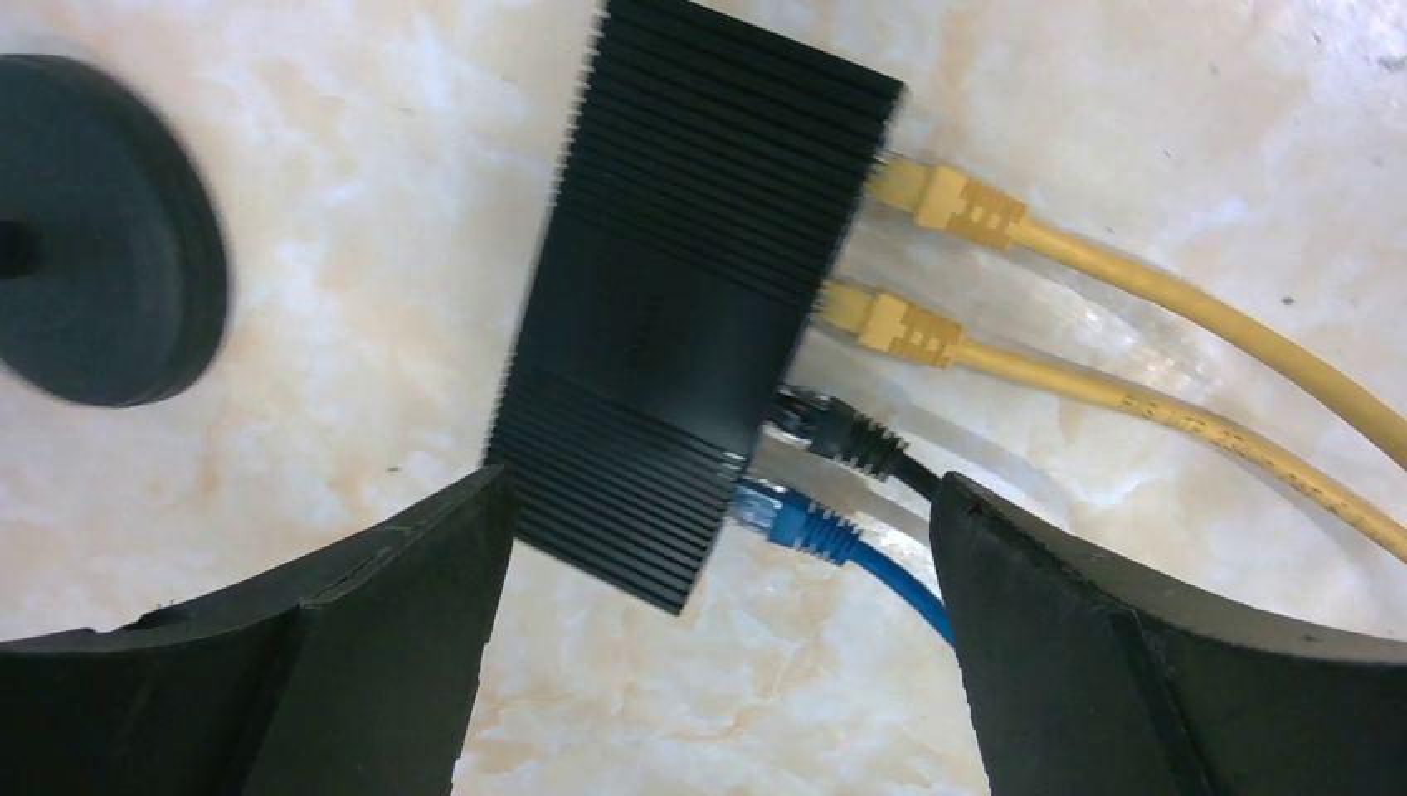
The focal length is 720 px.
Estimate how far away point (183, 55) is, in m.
0.205
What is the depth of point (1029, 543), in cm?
10.3
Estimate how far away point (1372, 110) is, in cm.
14.4
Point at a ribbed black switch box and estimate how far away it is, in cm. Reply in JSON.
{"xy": [730, 120], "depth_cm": 14.8}
